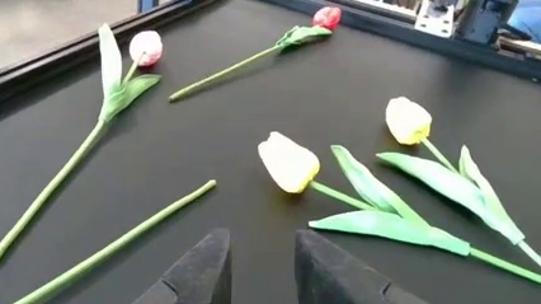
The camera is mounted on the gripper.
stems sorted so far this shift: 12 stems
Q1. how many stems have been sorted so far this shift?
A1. 12 stems

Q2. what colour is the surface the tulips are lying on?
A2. The surface is black.

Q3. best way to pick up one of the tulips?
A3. grip the stem gently, avoid crushing the petals

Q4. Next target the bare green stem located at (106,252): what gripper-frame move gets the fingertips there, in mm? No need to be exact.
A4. 81 mm left, then 63 mm down, then 108 mm forward

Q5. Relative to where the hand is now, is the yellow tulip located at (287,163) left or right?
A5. Right

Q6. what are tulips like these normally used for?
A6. decoration, e.g. in a vase

